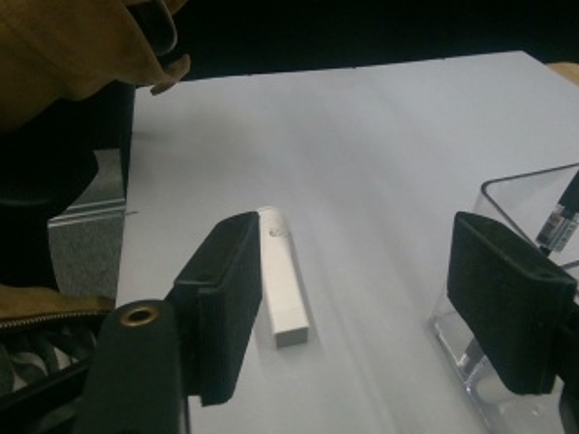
Seen from the camera, the block at (283,290) lies at a depth of 8.7 inches.
The camera is separated from pixel (187,98) by 16.8 inches.
As the crow flies, the block at (283,290) to pixel (484,322) is 5.9 inches.
The depth of pixel (484,322) is 3.1 inches.
The camera's distance to pixel (42,243) comes out to 14.8 inches.
From the viewpoint of this photo, pixel (24,91) is 12.0 inches away.
